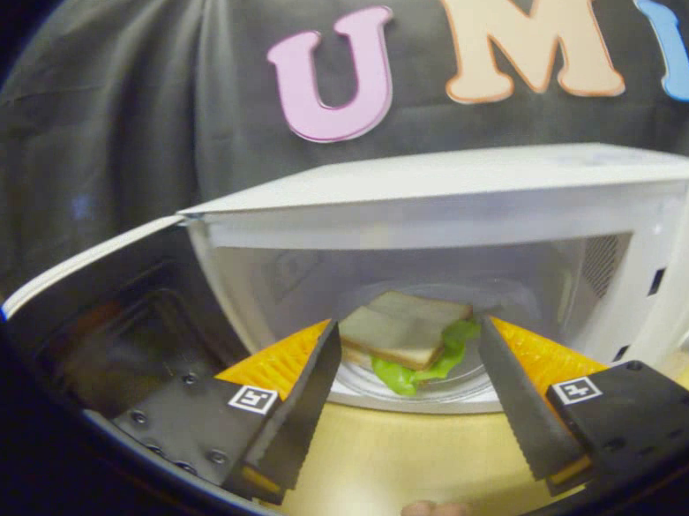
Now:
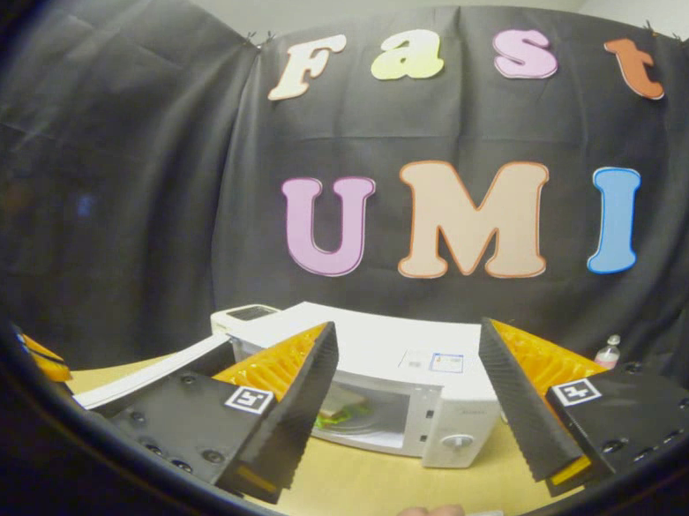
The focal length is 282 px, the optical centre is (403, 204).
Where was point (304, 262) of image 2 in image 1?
[311, 132]
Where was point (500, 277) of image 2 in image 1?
[579, 94]
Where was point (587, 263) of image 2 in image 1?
[662, 85]
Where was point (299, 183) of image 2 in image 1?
[289, 42]
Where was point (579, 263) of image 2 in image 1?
[654, 84]
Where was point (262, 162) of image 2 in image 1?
[239, 47]
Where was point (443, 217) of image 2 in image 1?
[491, 25]
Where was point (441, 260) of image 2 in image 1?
[503, 75]
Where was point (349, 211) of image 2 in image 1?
[362, 47]
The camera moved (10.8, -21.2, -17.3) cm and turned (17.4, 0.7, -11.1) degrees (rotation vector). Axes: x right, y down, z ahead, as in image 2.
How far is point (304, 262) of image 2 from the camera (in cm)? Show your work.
In image 1: (311, 132)
Lens distortion: too large to triangulate
Depth ≈ 73.6 cm
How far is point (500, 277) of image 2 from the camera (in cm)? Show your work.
In image 1: (579, 94)
Lens distortion: too large to triangulate
Depth ≈ 61.3 cm
